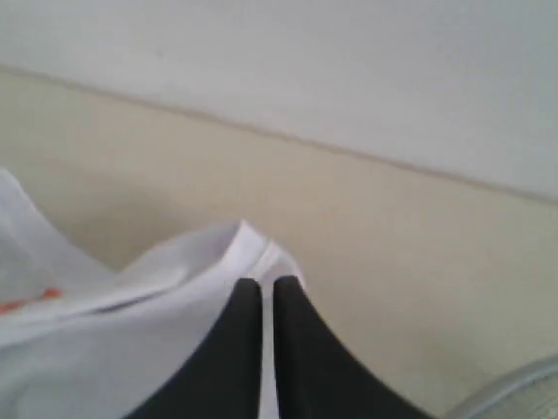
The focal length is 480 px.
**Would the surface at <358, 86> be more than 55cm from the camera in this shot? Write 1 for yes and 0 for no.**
0

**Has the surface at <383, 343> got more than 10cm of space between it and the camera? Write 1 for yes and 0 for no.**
1

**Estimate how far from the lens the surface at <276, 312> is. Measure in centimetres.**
~9.8cm

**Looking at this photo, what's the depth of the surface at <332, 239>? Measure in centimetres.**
~27.1cm

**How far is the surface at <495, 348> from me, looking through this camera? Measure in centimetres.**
~25.9cm

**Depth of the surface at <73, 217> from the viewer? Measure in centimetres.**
~27.3cm

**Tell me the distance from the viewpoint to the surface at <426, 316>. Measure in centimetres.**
~26.2cm

